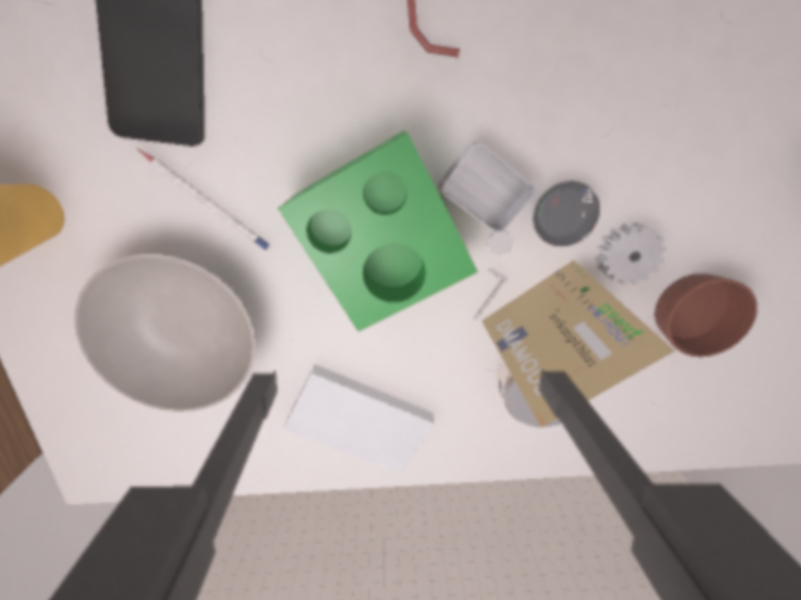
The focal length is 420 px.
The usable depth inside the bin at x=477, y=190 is 0.8 inches.
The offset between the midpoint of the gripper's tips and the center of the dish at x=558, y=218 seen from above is 5.9 inches.
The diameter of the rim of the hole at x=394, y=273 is 2.0 inches.
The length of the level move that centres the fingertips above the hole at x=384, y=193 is 1.7 inches.
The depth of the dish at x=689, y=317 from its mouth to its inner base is 1.0 inches.
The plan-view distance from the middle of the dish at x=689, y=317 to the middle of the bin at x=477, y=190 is 9.5 inches.
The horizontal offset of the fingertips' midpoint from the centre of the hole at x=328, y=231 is 2.1 inches.
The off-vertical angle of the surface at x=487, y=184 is 90°.
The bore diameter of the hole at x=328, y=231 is 1.4 inches.
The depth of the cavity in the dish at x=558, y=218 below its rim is 0.3 inches.
